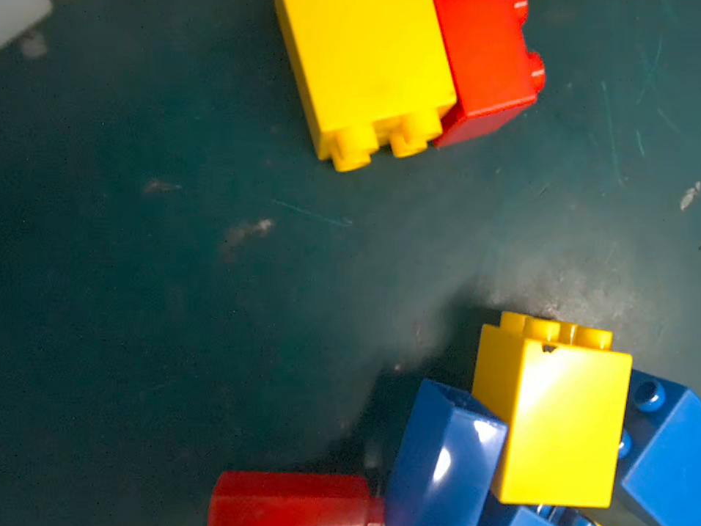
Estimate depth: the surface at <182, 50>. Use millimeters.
It's about 137 mm away.
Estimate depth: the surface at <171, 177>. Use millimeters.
It's about 138 mm away.
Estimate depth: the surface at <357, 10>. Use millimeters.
It's about 111 mm away.
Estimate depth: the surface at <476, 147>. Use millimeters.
It's about 142 mm away.
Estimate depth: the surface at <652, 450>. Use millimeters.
It's about 117 mm away.
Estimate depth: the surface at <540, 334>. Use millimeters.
It's about 118 mm away.
